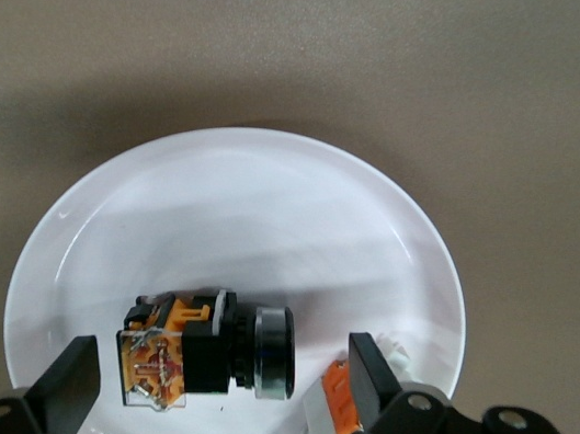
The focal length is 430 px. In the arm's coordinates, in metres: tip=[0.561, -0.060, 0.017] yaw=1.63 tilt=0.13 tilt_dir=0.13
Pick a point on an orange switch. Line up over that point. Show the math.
Orange switch: pixel (206, 351)
Where the gripper would land: (223, 341)
Gap right in the picture ≈ -0.006 m
Gap up in the picture ≈ 0.000 m
Picture right, in the arm's axes = (cos(yaw), sin(yaw)) = (cos(1.63), sin(1.63)) = (-0.059, 0.998)
Picture up, in the arm's axes = (-sin(yaw), cos(yaw)) = (-0.998, -0.059)
Move = gap right × picture right + gap up × picture up = -0.006 × (-0.059, 0.998) + 0.000 × (-0.998, -0.059) = (0.000, -0.006) m
New position = tip + move = (0.561, -0.060) + (0.000, -0.006) = (0.561, -0.066) m
Length of the move = √(0.000² + (-0.006)²) = 0.006 m
Lined up before the move (within 0.02 m)? 0.006 < 0.02, so yes
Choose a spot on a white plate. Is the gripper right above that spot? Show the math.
White plate: pixel (228, 197)
Where the gripper would land: (223, 341)
Gap right in the picture ≈ 0.003 m
Gap up in the picture ≈ 0.053 m
Picture right, in the arm's axes = (cos(yaw), sin(yaw)) = (cos(1.63), sin(1.63)) = (-0.059, 0.998)
Picture up, in the arm's axes = (-sin(yaw), cos(yaw)) = (-0.998, -0.059)
Move = gap right × picture right + gap up × picture up = 0.003 × (-0.059, 0.998) + 0.053 × (-0.998, -0.059) = (-0.053, 0.000) m
New position = tip + move = (0.561, -0.060) + (-0.053, 0.000) = (0.508, -0.060) m
Length of the move = √((-0.053)² + 0.000²) = 0.053 m
Lined up (within 0.02 m)? 0.053 ≥ 0.02, so no
